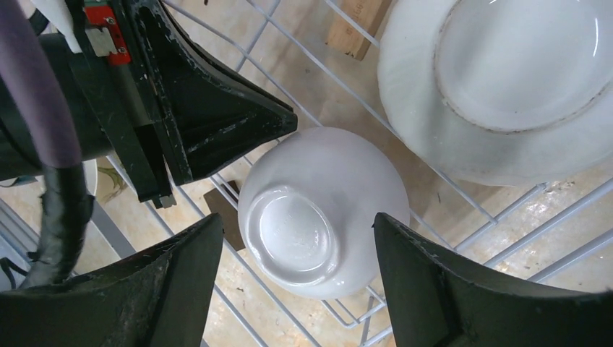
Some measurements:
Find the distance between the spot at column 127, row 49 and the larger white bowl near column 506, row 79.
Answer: That's roughly 13.4cm.
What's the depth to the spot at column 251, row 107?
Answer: The depth is 17.6cm.
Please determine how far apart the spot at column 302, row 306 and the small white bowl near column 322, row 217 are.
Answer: Looks like 15.0cm.
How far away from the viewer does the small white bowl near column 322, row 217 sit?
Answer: I'd say 16.3cm.
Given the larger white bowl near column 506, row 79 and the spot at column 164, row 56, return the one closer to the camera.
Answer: The nearer one is the larger white bowl near column 506, row 79.
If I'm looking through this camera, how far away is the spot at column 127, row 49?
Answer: 11.3cm or so.
